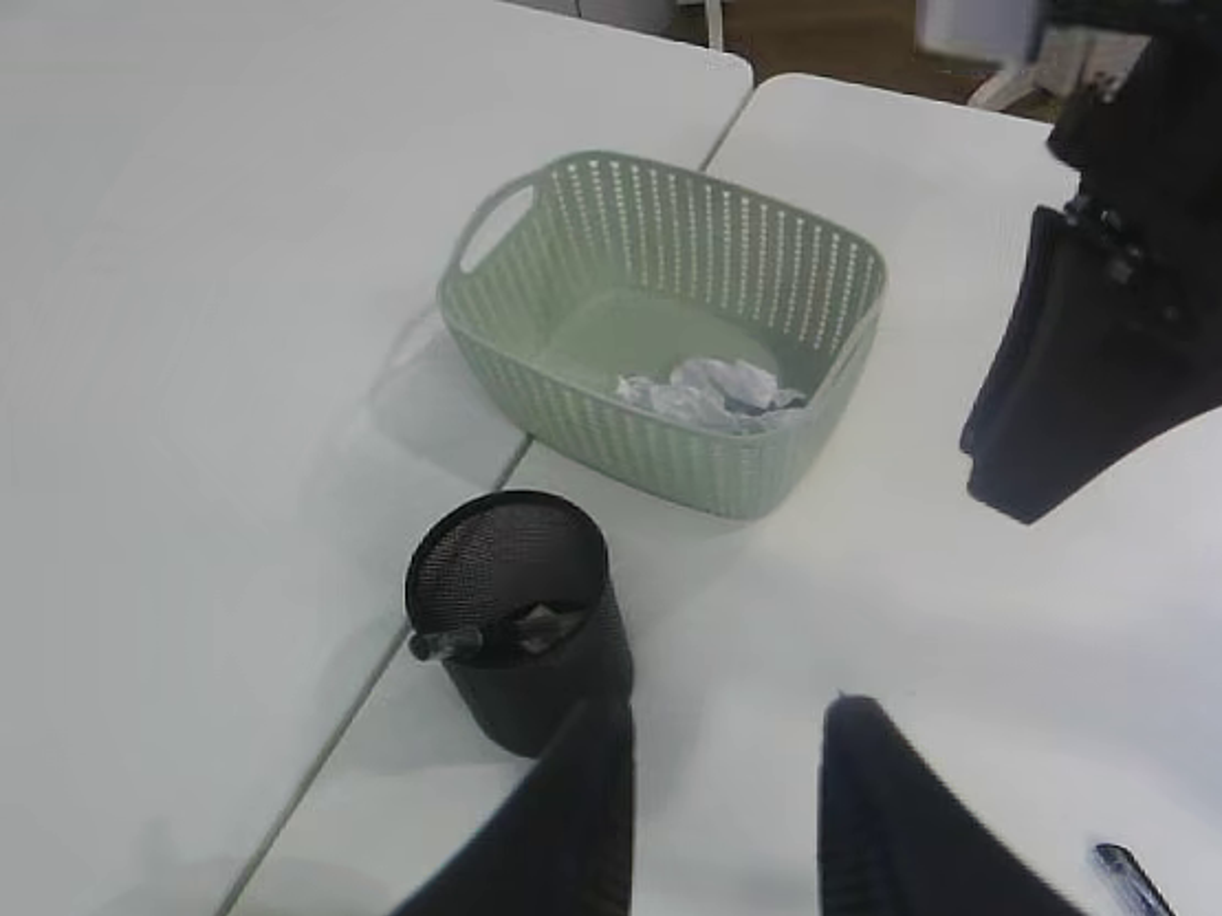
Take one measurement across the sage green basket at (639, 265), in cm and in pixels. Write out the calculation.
Real size ≈ 17.0 cm
Opposite edges: (595, 468), (710, 179)
Size in the image = √((710 - 595)² + (468 - 179)²) = 311 px
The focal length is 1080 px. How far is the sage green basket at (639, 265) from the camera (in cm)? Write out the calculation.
Distance = focal length · real size / size in the image = 1080 · 17.0 / 311 = 59.0 cm
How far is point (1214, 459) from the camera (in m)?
0.576
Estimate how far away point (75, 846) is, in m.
0.494
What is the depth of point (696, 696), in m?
0.516
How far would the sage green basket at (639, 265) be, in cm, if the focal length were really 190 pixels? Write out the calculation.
Distance = focal length · real size / size in the image = 190 · 17.0 / 311 = 10.4 cm
